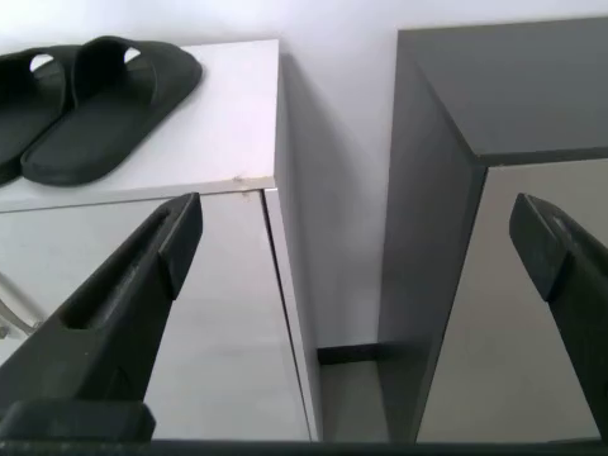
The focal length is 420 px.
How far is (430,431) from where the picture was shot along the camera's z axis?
1.953 ft

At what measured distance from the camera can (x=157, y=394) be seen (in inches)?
19.92

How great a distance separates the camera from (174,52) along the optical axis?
1.376 ft

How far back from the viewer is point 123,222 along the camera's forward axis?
335 millimetres

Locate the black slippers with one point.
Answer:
[61,101]

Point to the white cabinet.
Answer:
(232, 291)

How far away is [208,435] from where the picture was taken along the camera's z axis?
0.58 m
